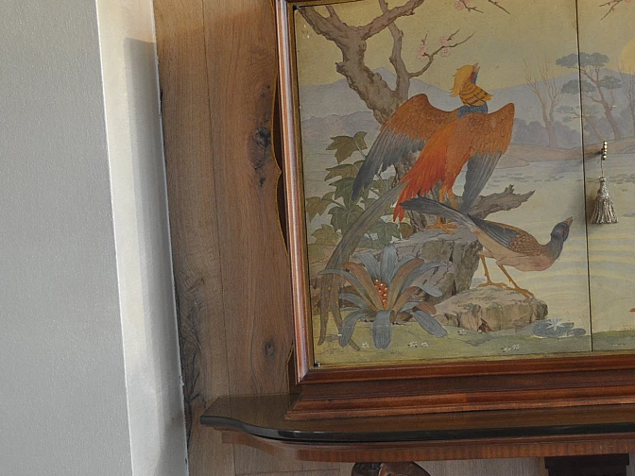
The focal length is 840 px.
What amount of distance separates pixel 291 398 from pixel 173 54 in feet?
2.34

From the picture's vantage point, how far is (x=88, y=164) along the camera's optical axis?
144 cm

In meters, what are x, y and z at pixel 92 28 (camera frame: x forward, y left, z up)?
(1.42, 0.37, 0.35)

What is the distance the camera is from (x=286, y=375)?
1.69 meters

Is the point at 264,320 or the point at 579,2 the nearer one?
the point at 579,2

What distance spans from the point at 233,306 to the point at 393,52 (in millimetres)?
598

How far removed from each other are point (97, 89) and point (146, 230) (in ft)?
0.94

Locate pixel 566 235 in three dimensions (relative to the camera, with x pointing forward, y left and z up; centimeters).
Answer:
(145, -44, 0)

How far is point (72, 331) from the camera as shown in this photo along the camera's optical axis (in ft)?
4.80

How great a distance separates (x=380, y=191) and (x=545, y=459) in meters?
0.59

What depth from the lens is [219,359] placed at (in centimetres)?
172

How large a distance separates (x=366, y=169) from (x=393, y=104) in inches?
5.0

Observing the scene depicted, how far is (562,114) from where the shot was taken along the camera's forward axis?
4.71 feet

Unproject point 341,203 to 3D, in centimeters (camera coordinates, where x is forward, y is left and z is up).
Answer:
(151, -4, 6)

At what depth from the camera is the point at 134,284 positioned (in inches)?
60.0

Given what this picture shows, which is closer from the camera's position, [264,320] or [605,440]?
[605,440]

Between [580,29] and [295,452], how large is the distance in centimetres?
88

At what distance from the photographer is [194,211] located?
1.71 metres

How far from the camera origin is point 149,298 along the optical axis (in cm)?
159

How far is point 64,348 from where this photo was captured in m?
1.46
